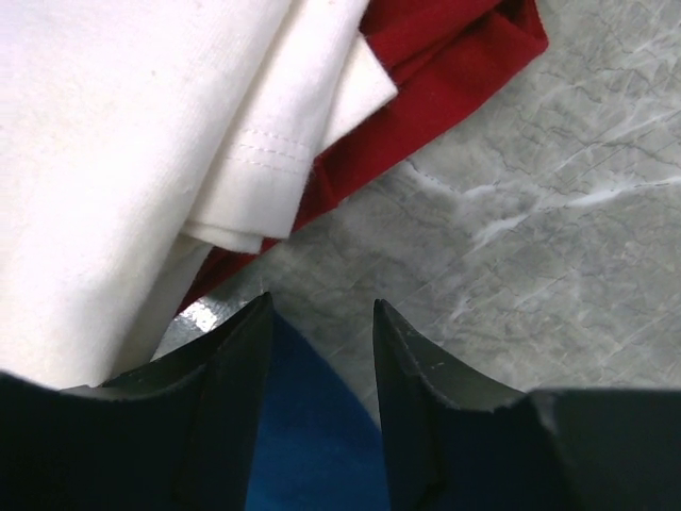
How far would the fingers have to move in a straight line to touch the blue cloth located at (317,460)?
roughly 6.0 centimeters
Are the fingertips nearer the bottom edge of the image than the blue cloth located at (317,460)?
no
